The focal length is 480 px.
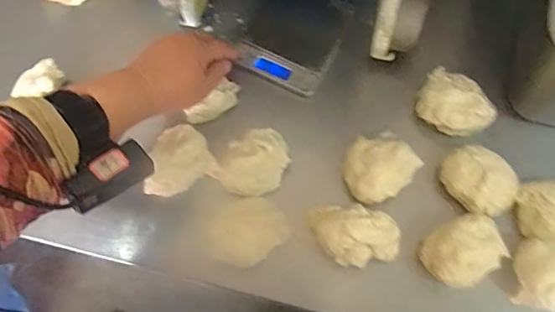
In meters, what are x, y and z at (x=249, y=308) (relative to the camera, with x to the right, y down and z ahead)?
(-0.067, 0.361, 1.148)

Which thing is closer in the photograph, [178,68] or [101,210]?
[178,68]

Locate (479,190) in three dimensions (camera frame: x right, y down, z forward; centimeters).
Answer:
(19.6, 3.4, 46.8)

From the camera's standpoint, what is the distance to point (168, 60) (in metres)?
0.458

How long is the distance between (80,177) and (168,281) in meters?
0.798

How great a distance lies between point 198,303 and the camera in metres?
1.149

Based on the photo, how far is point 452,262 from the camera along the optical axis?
1.459ft

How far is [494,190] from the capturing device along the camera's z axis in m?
0.465

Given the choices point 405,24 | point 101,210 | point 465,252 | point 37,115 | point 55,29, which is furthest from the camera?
point 101,210

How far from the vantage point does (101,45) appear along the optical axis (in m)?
0.629

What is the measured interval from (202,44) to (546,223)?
376 mm

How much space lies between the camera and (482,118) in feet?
1.621

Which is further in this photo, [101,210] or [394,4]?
[101,210]

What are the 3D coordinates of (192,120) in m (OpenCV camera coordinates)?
(-0.092, -0.039, 0.524)

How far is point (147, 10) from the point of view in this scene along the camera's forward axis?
2.039 feet

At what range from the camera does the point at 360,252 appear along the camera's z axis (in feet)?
1.500

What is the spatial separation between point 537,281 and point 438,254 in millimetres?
88

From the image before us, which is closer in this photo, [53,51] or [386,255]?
[386,255]

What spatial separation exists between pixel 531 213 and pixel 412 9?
232 mm

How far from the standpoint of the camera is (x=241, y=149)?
1.610ft

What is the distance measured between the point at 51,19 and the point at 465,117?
50.8 centimetres

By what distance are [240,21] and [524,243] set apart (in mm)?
396

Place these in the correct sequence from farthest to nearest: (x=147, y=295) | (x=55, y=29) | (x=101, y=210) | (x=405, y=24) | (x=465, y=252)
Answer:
1. (x=147, y=295)
2. (x=101, y=210)
3. (x=55, y=29)
4. (x=405, y=24)
5. (x=465, y=252)
